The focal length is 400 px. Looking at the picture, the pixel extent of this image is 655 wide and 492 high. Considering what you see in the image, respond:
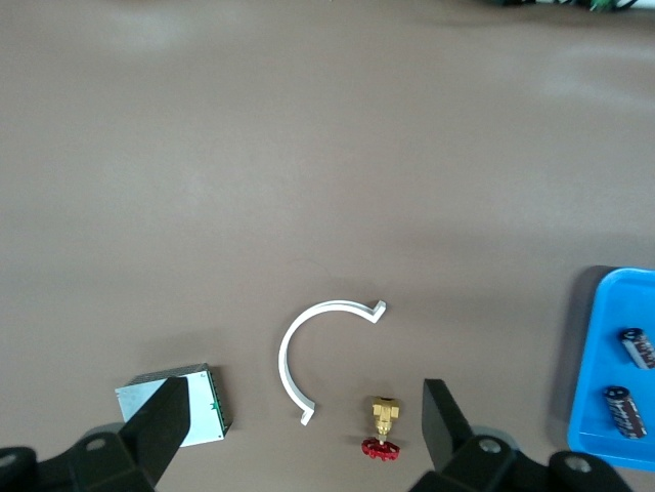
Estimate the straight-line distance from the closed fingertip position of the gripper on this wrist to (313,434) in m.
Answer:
0.45

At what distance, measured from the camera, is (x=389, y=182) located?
527mm

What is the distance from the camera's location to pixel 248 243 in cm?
54.3

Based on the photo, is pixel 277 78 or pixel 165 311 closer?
pixel 277 78

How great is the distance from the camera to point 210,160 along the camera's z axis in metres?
0.53

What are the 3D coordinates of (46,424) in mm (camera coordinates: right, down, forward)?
(-419, 257, 580)

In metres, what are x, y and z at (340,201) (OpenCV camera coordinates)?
(0.013, -0.065, 0.532)

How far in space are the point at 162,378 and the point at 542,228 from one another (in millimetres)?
549

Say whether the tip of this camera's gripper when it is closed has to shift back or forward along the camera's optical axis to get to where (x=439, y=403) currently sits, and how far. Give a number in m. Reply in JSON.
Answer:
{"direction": "back", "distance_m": 0.035}

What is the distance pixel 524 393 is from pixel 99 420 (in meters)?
0.61

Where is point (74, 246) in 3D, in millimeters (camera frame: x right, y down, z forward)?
(-360, -5, 552)

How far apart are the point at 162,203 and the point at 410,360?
0.41 m

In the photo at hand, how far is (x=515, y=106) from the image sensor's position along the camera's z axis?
51.2 centimetres

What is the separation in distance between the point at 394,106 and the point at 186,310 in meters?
0.40

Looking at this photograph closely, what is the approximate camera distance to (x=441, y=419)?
123mm

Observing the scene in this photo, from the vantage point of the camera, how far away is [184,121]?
1.739 ft

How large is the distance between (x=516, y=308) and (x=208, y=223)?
1.427 feet

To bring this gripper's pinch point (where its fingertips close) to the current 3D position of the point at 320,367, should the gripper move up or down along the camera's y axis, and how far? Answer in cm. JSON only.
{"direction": "down", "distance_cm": 10.1}

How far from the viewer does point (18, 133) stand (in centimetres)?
53.9

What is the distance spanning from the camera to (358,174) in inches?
20.79

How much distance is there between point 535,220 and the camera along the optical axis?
52.4cm

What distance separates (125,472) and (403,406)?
1.702ft

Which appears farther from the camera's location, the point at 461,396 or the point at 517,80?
the point at 461,396

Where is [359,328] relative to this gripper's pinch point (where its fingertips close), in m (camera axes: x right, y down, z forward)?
(0.050, 0.045, 0.383)

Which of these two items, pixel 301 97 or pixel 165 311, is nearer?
pixel 301 97
